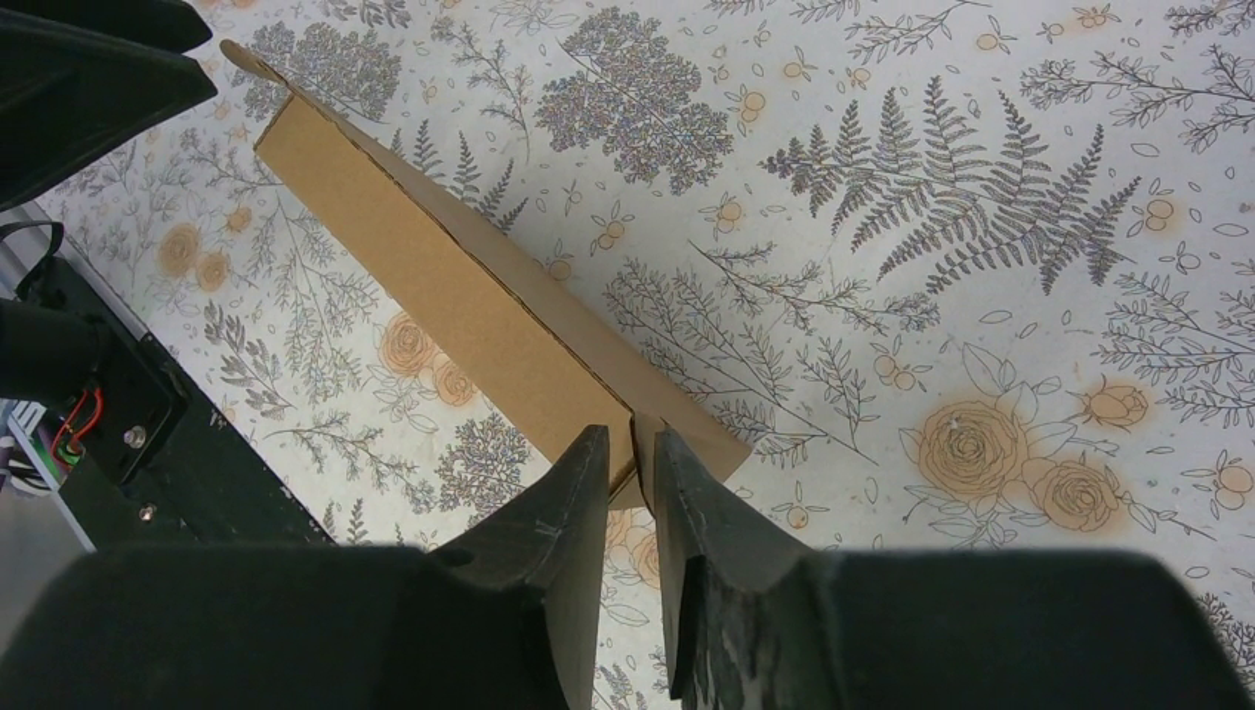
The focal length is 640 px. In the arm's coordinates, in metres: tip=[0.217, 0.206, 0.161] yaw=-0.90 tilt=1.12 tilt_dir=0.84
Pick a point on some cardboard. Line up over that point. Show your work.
Cardboard: at (555, 369)
Going straight down, the gripper lands at: (646, 445)
Gap right in the picture ≈ -0.030 m
Gap up in the picture ≈ 0.024 m
Picture right, in the arm's axes = (cos(yaw), sin(yaw)) = (cos(-0.90), sin(-0.90)) = (0.622, -0.783)
Picture up, in the arm's axes = (-sin(yaw), cos(yaw)) = (0.783, 0.622)
Move = gap right * picture right + gap up * picture up = -0.030 * (0.622, -0.783) + 0.024 * (0.783, 0.622) = (0.000, 0.038) m
Target = tip + move = (0.217, 0.206) + (0.000, 0.038) = (0.217, 0.244) m
Distance to move = sqrt(0.000^2 + 0.038^2) = 0.038 m
Already lined up (within 0.02 m)? 0.038 >= 0.02, so no
